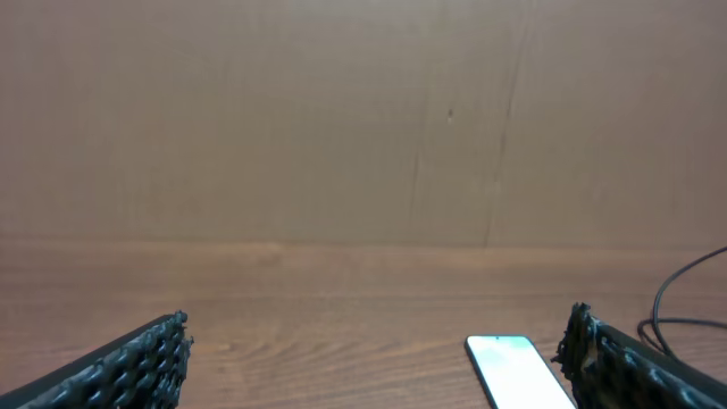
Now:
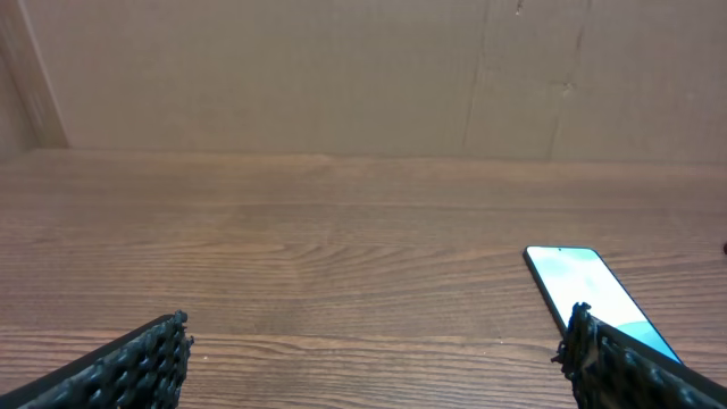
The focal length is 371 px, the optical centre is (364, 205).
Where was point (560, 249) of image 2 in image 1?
[497, 338]
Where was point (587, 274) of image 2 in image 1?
[521, 363]
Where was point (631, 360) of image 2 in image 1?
on the gripper
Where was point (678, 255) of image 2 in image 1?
hidden
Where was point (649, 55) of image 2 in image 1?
[559, 156]
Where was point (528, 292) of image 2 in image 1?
[469, 385]
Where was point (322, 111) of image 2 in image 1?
[274, 202]
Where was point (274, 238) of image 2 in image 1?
[220, 336]
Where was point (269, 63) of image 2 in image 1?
[224, 157]
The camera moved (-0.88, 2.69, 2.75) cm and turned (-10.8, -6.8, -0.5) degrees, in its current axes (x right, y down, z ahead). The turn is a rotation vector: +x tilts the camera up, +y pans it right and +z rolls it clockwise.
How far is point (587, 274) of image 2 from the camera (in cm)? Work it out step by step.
In image 1: (521, 363)
Lens distortion: small
Without the rotation = (521, 363) rotated by (10.8, 6.8, 0.5) degrees = (563, 294)
Shift in x = 563 - 587 = -24 px
Pixels from centre = 563 - 364 = 199 px
Depth = (focal length * move right - pixels from centre * move ahead) / shift = (371 * (-0.88) - 199 * 2.75) / (-24) = (-326.48 - 547.25) / (-24) = -873.73 / (-24) = 36.4 cm
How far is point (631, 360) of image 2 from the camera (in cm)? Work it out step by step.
In image 1: it moves with the camera, so can't triangulate
Depth ~ 7.5 cm
